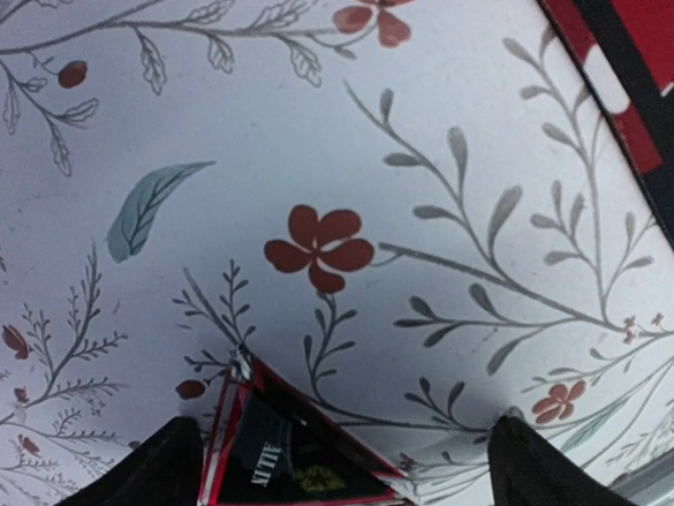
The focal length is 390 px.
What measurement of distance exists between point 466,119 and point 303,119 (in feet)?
0.10

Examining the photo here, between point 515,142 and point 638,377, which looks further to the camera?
point 638,377

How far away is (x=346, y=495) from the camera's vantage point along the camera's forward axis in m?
0.09

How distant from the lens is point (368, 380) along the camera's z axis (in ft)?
0.28

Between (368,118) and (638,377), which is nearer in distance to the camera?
(368,118)

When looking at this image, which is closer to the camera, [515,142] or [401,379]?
[515,142]

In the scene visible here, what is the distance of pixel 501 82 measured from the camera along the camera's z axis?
0.06 metres

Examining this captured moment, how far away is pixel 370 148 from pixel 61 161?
0.07 meters

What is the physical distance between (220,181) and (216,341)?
0.119 feet

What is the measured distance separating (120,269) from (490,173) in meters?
0.08

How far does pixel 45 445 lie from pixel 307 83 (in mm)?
151

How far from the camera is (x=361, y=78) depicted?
0.06m

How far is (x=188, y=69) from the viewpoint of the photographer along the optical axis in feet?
0.21

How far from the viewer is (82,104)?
0.214 ft

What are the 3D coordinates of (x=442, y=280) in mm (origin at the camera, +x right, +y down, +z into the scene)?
(21, 6, 77)

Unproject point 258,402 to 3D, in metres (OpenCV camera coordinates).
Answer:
(-0.018, 0.035, 0.086)

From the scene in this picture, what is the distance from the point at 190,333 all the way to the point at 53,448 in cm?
9.3

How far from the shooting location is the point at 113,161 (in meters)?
0.07

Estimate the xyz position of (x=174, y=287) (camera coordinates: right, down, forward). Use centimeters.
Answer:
(-3.5, 0.8, 8.0)

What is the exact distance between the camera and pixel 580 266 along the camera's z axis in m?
0.07

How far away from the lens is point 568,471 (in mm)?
62
